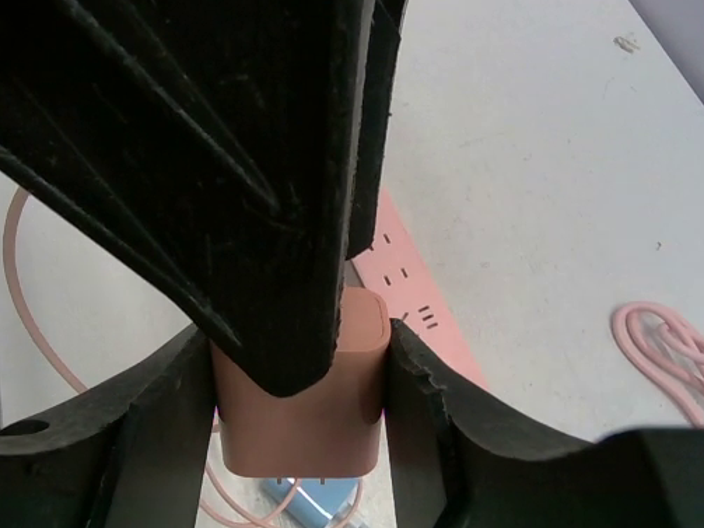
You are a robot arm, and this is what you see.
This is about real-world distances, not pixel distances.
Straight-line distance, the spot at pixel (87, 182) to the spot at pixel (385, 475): 313 millimeters.
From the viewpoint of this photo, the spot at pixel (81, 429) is 73 millimeters away.
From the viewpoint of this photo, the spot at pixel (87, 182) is 80 millimeters away.
